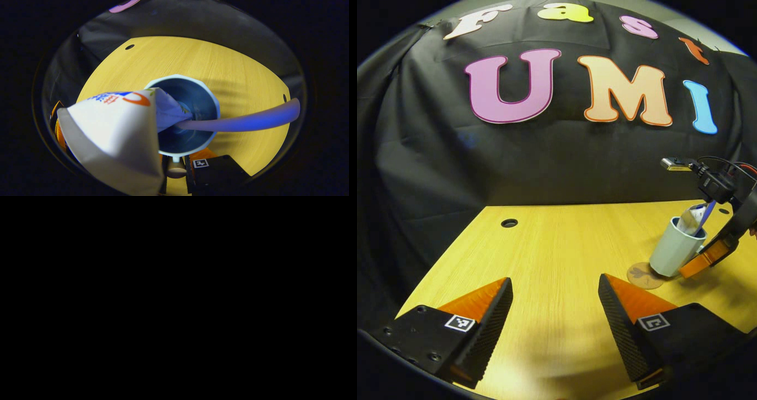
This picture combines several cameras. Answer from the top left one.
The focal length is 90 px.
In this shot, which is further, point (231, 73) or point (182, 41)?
point (182, 41)

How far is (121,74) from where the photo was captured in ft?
0.849

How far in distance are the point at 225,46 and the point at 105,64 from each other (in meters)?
0.596

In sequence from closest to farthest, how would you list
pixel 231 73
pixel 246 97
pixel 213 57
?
pixel 246 97, pixel 231 73, pixel 213 57

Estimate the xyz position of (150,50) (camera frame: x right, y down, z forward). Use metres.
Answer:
(-0.098, -0.228, 0.291)

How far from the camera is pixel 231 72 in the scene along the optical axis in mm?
224

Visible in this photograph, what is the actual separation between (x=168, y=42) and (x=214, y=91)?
1.030 ft

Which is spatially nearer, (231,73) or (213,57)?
(231,73)

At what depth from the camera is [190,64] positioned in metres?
0.245

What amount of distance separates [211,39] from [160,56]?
24.8 cm

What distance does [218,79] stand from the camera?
0.721 feet

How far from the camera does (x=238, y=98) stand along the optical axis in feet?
0.634

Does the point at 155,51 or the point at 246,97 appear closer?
the point at 246,97

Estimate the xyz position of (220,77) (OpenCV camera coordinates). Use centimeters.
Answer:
(13.2, -7.4, 22.0)

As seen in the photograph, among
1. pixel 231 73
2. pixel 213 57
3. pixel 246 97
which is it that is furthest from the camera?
pixel 213 57

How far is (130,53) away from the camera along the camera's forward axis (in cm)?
30.4

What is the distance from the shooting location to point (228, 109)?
0.615ft

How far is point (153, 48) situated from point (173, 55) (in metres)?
0.114

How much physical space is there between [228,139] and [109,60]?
596 millimetres

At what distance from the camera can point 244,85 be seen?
204 mm

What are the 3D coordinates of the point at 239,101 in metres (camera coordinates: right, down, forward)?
(0.177, 0.004, 0.190)

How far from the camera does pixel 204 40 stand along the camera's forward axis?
297 mm

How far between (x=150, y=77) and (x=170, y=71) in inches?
2.43
